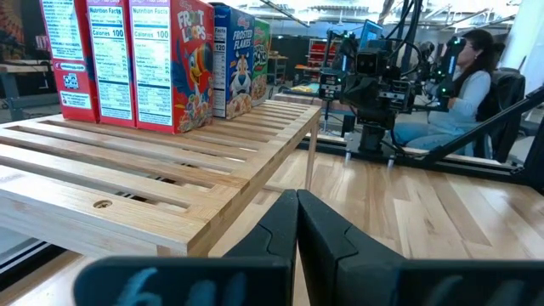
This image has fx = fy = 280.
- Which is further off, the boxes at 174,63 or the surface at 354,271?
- The boxes at 174,63 is deeper.
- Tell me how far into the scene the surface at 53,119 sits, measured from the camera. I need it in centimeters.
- 27.3 cm from the camera.
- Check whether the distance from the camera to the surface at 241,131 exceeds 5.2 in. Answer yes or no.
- Yes
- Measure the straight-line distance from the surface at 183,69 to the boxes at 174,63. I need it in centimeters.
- Just about 1.1 cm.
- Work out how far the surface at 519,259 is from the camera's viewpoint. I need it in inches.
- I'd estimate 15.1 in.
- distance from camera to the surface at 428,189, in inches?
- 22.8 in, roughly.
